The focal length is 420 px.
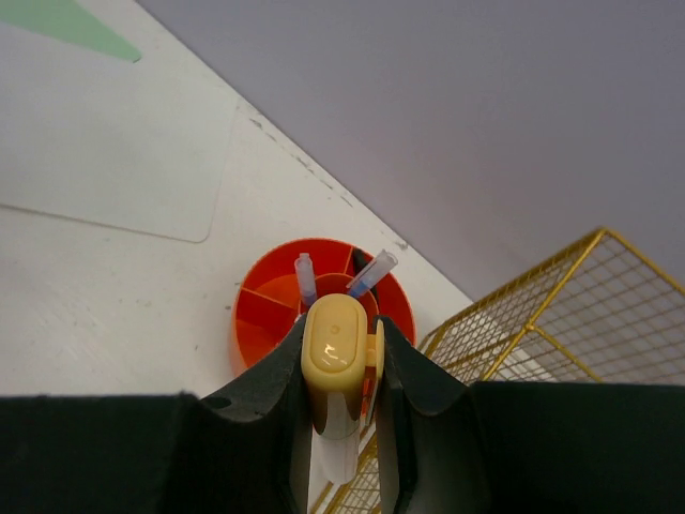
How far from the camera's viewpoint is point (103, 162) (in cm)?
42.4

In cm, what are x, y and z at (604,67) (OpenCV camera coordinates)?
(17.4, -13.0, 28.2)

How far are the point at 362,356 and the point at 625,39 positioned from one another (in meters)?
0.29

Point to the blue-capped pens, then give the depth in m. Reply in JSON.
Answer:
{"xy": [306, 276], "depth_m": 0.279}

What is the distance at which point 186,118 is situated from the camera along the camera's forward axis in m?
0.48

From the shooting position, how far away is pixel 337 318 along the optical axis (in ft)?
0.36

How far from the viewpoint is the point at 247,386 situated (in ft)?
0.28

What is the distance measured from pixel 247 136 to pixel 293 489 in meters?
0.47

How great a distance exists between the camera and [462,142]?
0.38 metres

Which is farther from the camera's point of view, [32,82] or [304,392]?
[32,82]

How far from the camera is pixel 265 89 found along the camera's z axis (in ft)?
1.62

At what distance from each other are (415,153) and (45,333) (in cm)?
36.7

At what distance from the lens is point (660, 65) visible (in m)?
0.26

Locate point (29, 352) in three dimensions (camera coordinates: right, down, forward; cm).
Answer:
(-25.4, 7.4, 33.2)

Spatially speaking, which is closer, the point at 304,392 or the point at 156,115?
the point at 304,392

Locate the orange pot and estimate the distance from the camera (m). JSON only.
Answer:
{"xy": [260, 311], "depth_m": 0.330}

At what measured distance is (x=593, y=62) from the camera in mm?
284

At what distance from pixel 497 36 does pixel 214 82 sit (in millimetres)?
351

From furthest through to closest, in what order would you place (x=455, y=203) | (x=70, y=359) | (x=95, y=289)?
(x=455, y=203) > (x=95, y=289) > (x=70, y=359)
